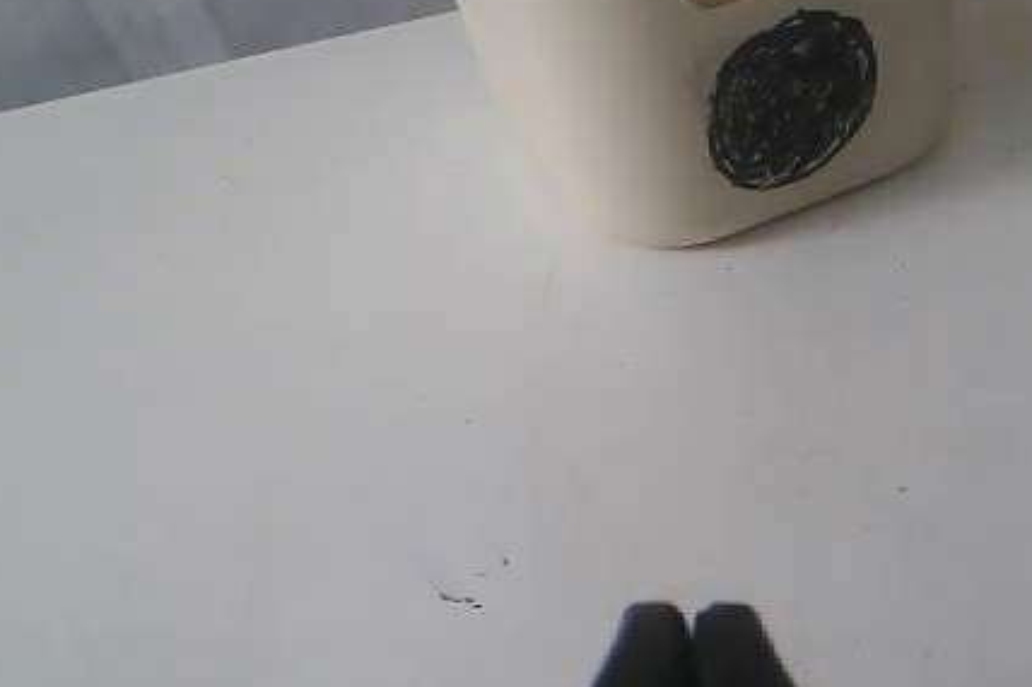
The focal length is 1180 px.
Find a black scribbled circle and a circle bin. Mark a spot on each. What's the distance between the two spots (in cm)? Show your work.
Black scribbled circle: at (792, 95), depth ≈ 43.0 cm
Circle bin: at (695, 107), depth ≈ 41.8 cm
Offset in the image plane ≈ 3.6 cm
Depth offset = 43.0 - 41.8 = 1.2 cm
Distance = √(offset in the image plane² + depth offset²) = √(3.6² + 1.2²) = 3.8 cm
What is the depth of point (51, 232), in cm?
57.3
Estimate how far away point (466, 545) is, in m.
0.360
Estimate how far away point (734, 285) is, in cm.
44.7
